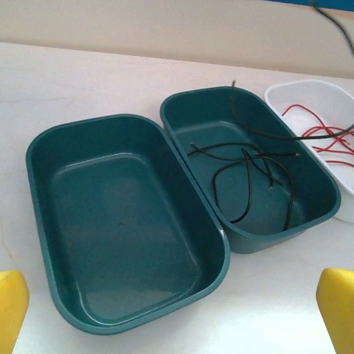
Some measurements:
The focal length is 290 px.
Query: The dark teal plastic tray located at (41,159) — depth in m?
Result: Around 0.339 metres
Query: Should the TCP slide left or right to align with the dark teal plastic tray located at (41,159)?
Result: Left
